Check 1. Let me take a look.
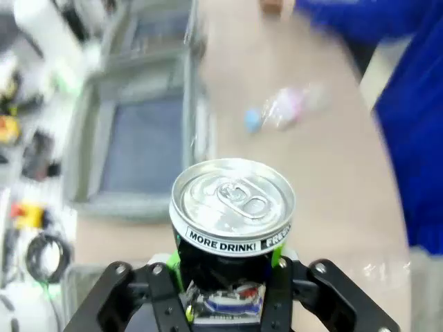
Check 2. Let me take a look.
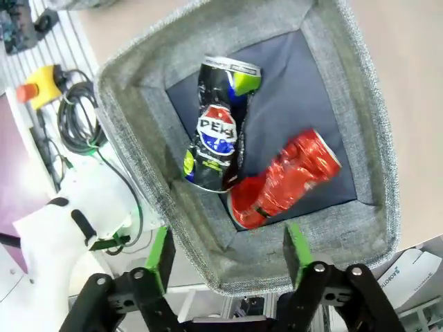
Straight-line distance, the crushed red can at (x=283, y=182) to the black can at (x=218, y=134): 7.7 centimetres.
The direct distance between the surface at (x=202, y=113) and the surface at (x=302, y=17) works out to 13.4 centimetres.
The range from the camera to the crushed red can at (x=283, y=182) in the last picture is 23.8 centimetres.
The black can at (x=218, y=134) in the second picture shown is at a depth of 22.0 centimetres.
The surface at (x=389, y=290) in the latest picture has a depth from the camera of 130.4 centimetres.
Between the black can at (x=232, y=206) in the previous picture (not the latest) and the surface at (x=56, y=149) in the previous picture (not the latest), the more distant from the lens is the surface at (x=56, y=149) in the previous picture (not the latest).
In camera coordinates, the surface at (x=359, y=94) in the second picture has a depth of 19.9 centimetres.
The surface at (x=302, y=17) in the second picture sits 19.8 centimetres from the camera.
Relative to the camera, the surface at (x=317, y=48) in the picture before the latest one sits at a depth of 52.1 centimetres.
